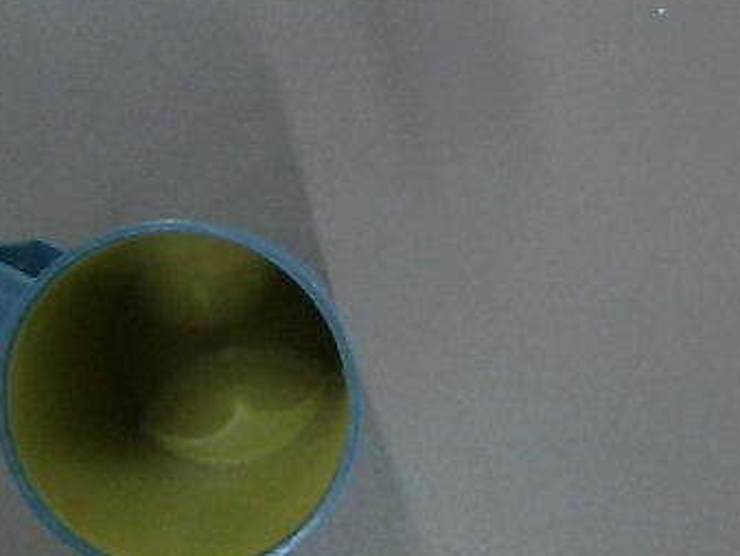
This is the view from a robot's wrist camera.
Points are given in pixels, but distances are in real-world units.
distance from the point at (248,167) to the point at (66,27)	7.3 centimeters
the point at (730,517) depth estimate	33.3 centimeters
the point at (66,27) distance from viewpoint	31.5 centimeters
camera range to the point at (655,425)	33.0 centimeters
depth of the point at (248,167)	32.0 centimeters
